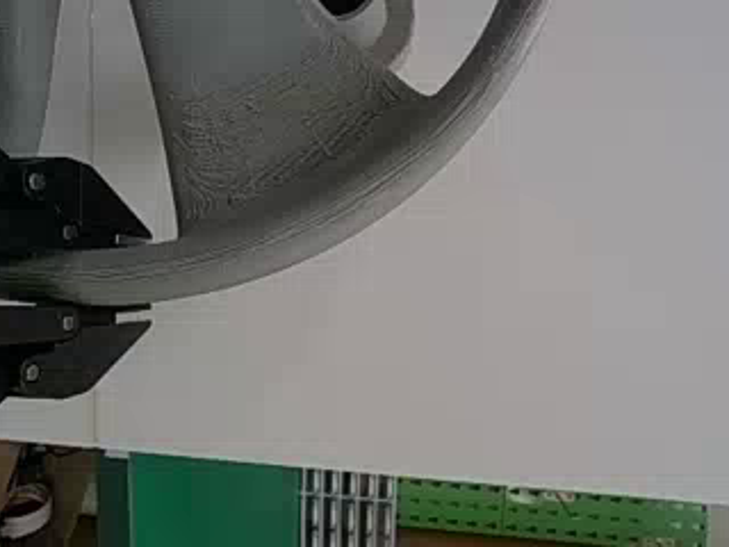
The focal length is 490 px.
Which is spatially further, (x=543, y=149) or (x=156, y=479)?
(x=156, y=479)

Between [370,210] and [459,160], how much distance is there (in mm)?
226

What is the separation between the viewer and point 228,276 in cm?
12.2

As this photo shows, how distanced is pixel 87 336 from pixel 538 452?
1.044 feet

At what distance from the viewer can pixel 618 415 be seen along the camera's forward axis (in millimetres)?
342

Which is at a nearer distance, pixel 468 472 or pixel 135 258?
pixel 135 258

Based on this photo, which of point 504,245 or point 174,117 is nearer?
point 174,117

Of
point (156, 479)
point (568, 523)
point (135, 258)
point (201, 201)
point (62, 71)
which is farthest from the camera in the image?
point (568, 523)

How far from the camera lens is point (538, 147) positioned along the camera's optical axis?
0.33m

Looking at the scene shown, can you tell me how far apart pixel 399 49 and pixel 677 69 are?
192mm

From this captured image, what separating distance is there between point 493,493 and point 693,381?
1020mm

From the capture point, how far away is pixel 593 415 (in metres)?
0.34

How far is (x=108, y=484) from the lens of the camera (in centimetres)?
38.7

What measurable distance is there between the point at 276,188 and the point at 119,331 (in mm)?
59

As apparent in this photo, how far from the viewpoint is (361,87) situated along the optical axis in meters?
0.15

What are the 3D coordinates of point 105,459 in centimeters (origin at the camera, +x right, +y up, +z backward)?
(-20.8, -15.0, -38.5)

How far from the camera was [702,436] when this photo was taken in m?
0.34

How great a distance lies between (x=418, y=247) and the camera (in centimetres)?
34.3

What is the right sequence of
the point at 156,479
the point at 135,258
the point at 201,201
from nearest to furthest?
1. the point at 135,258
2. the point at 201,201
3. the point at 156,479

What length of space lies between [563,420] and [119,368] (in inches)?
12.95

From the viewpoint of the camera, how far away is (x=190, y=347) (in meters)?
0.36

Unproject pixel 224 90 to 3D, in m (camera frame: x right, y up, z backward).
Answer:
(-0.041, 0.054, -0.144)

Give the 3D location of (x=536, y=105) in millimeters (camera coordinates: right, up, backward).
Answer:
(114, 111, -329)
